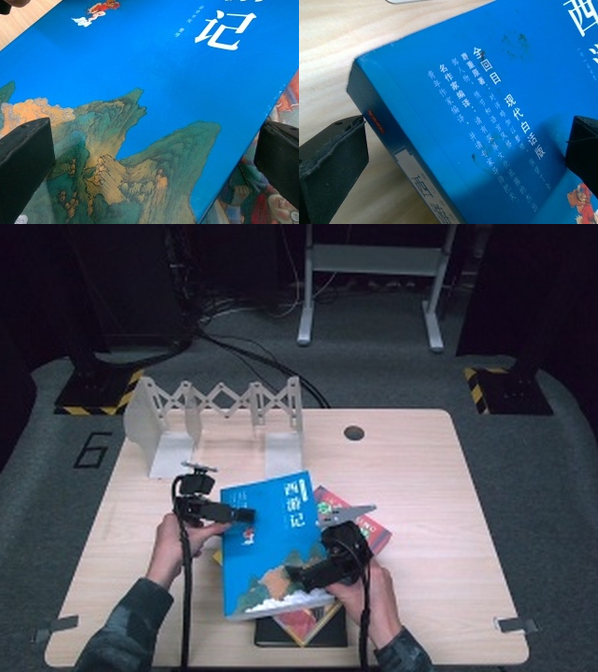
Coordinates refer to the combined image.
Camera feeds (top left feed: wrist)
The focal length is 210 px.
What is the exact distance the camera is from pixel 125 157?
0.080 meters

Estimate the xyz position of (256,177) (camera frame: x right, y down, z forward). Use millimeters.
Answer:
(50, 31, 100)

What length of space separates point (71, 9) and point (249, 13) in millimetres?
136

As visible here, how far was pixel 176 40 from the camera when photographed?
10.6cm

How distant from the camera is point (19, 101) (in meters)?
0.114

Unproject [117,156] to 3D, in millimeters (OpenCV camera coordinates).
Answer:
(-13, 18, 82)

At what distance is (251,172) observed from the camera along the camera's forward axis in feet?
0.332

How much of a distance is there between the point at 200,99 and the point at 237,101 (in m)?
0.014

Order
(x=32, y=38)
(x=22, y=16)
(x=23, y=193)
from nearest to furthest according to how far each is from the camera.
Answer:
1. (x=23, y=193)
2. (x=32, y=38)
3. (x=22, y=16)

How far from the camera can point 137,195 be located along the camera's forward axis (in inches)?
2.87

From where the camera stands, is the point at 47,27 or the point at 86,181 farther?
the point at 47,27

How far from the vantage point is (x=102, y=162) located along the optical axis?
0.269ft

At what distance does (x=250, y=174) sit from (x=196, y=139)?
0.140 ft

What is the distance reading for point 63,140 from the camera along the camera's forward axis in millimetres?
91

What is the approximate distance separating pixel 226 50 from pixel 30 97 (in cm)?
10.6

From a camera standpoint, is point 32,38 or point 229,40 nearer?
point 229,40

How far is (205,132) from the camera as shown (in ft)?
0.256
